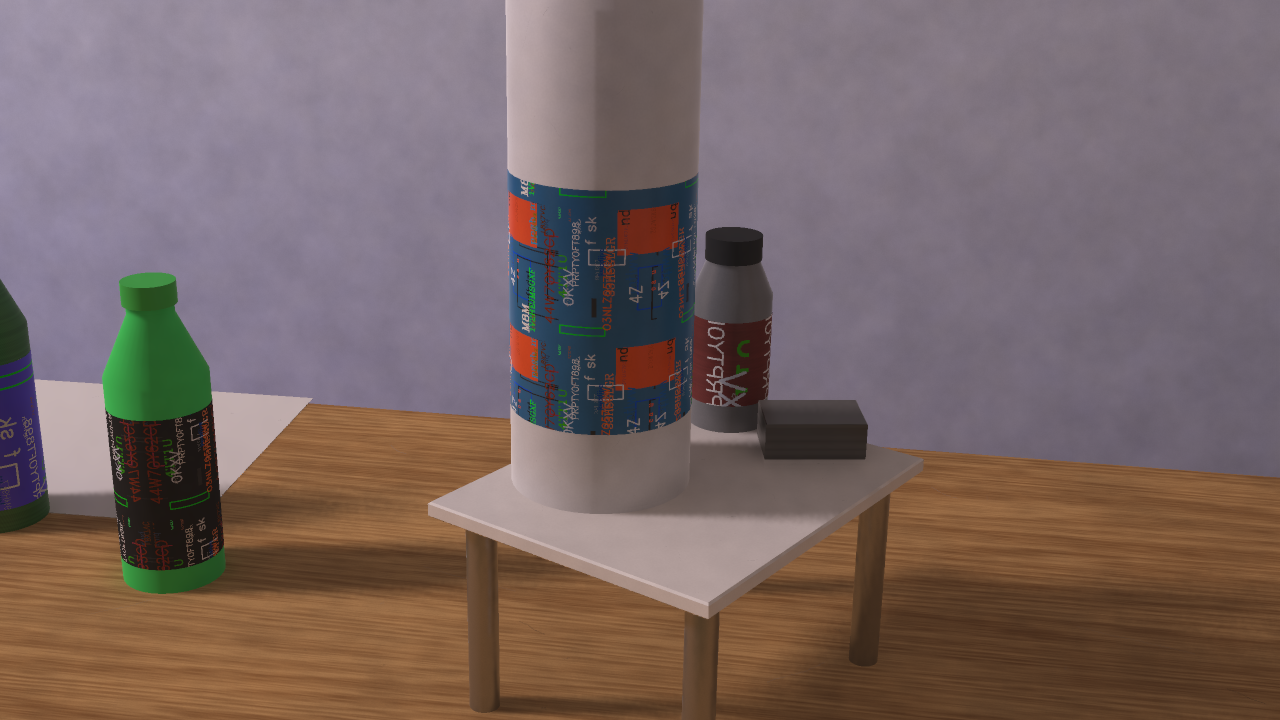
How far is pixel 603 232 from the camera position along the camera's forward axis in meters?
0.681

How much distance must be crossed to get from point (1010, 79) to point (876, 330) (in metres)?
0.253

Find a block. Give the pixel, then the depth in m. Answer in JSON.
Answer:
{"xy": [811, 430], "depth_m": 0.786}

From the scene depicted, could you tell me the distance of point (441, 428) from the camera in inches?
44.22

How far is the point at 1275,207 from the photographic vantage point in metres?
1.326

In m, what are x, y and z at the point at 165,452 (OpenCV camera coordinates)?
(-0.262, 0.051, 0.856)

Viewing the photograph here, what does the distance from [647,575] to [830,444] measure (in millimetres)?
159

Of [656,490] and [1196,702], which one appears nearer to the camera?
[656,490]

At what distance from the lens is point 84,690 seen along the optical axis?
30.98 inches

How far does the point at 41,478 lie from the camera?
3.170ft

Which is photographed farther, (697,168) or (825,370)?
(825,370)

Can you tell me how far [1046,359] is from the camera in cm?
140.2

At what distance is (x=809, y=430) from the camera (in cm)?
78.6

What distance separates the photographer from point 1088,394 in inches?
55.40

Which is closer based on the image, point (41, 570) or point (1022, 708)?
point (1022, 708)

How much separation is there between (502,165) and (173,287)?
1.983 ft

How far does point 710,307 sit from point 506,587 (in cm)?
21.7

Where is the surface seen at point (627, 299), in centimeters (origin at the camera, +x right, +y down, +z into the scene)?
(-0.6, -2.7, 69.3)
